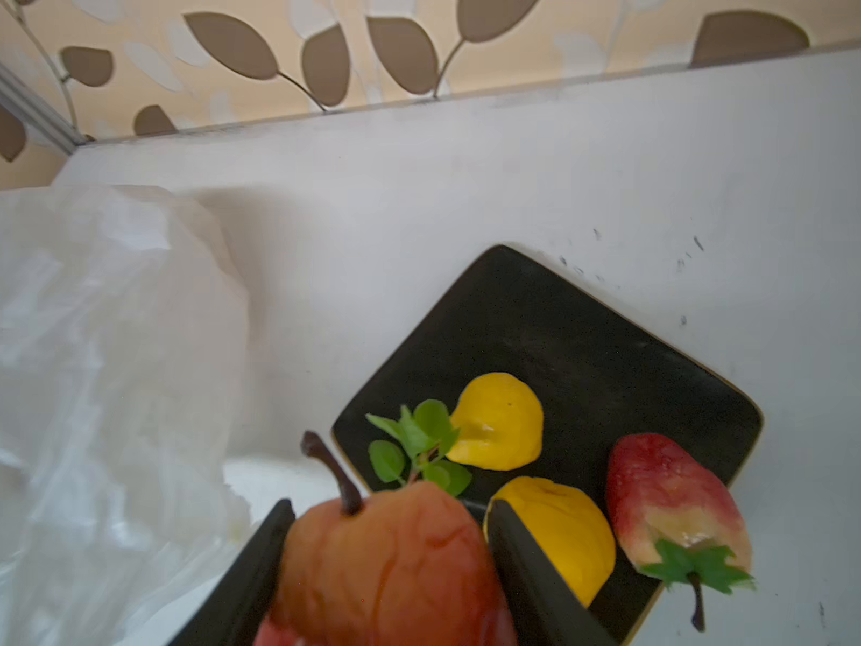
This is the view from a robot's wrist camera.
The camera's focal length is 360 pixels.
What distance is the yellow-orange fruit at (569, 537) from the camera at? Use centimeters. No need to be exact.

Maybe 17 centimeters.

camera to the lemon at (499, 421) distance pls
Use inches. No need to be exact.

That's 8 inches.

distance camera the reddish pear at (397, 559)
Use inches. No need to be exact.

The reddish pear at (397, 559) sits about 3 inches away.

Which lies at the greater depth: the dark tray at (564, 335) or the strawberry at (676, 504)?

The dark tray sits farther back.

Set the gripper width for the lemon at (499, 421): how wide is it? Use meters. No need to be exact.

About 0.05 meters across.

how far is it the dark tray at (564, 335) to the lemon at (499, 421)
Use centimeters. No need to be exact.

Just about 9 centimeters.

